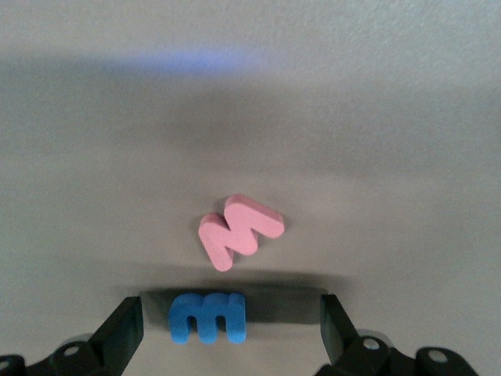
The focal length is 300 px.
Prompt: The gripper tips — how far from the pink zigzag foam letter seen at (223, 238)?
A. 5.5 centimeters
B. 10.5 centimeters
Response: A

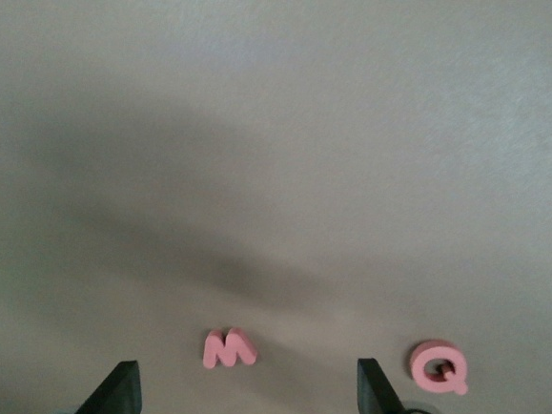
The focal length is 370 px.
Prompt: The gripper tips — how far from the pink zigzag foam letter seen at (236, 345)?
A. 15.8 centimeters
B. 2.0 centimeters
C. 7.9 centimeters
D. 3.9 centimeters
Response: C

